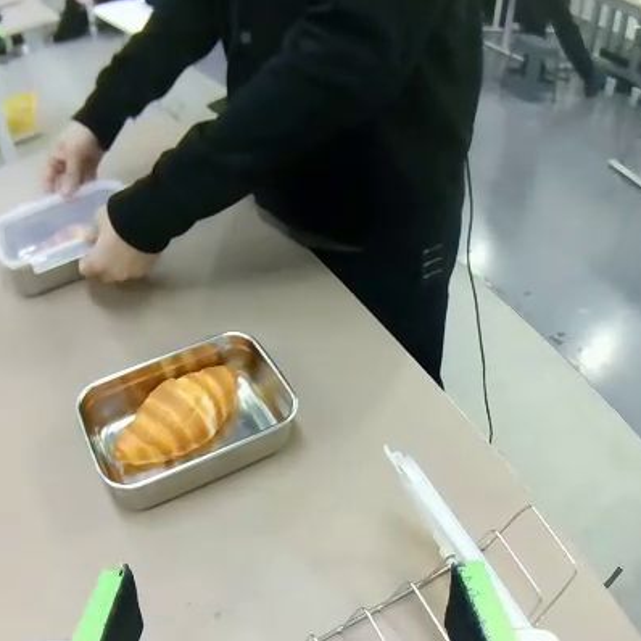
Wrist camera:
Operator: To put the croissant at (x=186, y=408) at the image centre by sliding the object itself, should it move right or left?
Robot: right
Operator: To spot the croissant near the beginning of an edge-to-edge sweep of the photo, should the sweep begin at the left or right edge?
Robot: left
